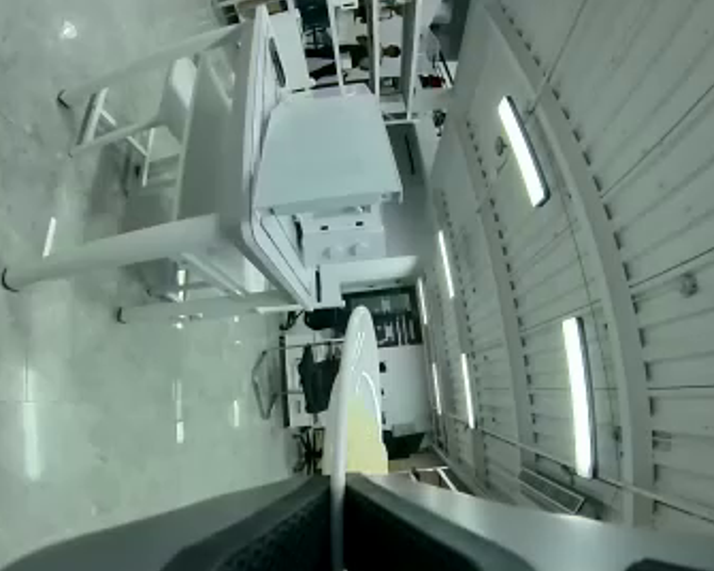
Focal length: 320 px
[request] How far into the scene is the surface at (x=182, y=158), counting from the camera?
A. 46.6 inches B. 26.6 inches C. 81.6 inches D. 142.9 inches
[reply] B
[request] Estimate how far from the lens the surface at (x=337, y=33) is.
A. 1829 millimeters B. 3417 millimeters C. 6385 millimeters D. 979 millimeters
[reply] B
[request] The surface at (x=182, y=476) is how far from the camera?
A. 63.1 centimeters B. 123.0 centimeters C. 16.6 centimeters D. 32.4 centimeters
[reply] B
